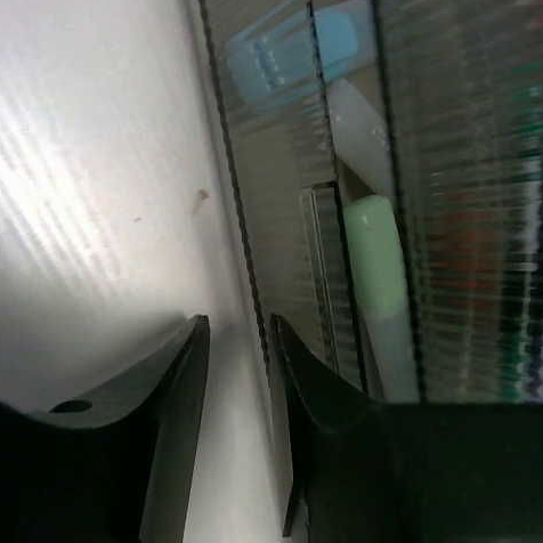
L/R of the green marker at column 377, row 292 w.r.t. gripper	right
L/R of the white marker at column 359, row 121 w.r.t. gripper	right
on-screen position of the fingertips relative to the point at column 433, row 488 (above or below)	above
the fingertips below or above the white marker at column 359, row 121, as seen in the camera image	below
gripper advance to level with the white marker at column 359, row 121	25 mm
